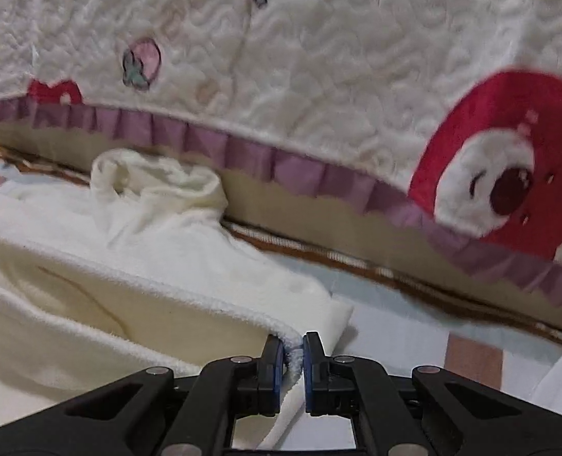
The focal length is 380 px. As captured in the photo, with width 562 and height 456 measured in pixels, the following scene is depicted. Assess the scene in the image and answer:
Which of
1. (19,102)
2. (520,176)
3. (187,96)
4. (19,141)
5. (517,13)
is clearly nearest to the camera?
(517,13)

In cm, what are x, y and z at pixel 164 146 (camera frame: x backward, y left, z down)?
(-48.5, 15.4, -10.9)

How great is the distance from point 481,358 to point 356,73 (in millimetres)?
318

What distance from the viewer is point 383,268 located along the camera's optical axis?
17.69 inches

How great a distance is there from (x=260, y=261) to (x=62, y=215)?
30.6 centimetres

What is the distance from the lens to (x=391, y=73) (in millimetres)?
317

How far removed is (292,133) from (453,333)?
10.97 inches

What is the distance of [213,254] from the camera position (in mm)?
425

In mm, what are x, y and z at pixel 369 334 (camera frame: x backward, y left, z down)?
(-378, -91, 110)

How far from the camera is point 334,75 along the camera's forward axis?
343 mm

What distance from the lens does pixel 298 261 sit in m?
0.457

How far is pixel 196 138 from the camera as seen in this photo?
45.4cm

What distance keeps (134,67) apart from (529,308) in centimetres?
56.8

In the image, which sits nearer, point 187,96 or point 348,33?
point 348,33

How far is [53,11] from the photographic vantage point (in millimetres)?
423

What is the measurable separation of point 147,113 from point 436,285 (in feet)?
1.374

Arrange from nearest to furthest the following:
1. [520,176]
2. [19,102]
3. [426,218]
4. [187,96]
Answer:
[520,176] < [426,218] < [187,96] < [19,102]

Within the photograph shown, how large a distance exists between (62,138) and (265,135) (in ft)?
1.338

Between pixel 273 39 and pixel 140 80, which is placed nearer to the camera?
pixel 273 39

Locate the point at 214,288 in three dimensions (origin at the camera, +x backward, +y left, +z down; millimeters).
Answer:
(-389, 69, 62)

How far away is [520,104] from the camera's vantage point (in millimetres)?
257

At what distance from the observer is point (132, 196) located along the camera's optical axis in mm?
516

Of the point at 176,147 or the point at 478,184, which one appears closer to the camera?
the point at 478,184
